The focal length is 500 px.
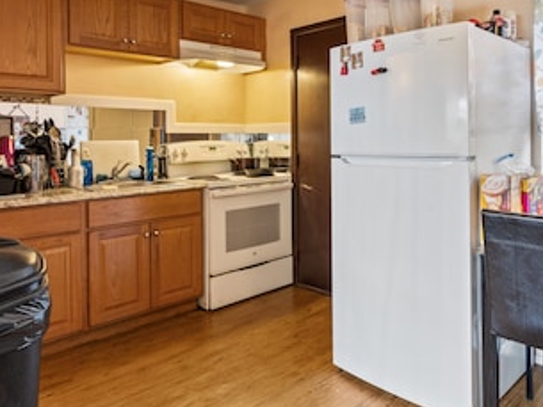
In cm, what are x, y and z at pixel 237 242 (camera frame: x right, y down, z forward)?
(-21, 26, 361)

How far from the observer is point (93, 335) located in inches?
125

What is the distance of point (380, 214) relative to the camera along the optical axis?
2247mm

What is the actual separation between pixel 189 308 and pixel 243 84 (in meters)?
1.94

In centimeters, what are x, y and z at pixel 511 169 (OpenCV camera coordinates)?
(104, -15, 201)

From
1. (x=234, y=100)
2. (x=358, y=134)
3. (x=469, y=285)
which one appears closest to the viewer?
(x=469, y=285)

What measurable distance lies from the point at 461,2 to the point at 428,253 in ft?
5.17

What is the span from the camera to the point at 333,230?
254 centimetres

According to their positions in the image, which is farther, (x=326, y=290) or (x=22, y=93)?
(x=326, y=290)

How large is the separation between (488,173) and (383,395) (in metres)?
1.15

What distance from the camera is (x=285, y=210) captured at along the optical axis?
154 inches

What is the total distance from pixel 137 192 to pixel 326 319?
1.43m

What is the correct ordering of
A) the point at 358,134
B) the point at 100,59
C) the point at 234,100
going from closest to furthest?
the point at 358,134 < the point at 100,59 < the point at 234,100

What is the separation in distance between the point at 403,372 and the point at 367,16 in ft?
5.48

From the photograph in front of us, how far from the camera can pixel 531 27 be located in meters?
2.36

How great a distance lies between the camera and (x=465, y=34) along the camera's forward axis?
1.82 meters

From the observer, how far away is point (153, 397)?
97.8 inches

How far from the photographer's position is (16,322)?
53.6 inches

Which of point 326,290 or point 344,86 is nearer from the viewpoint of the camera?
point 344,86

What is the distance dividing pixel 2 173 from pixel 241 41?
1935 mm

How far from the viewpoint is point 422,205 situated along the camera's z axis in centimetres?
206

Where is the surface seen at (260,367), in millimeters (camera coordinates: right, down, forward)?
(-32, 831, 2699)

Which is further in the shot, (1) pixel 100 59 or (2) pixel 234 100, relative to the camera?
(2) pixel 234 100
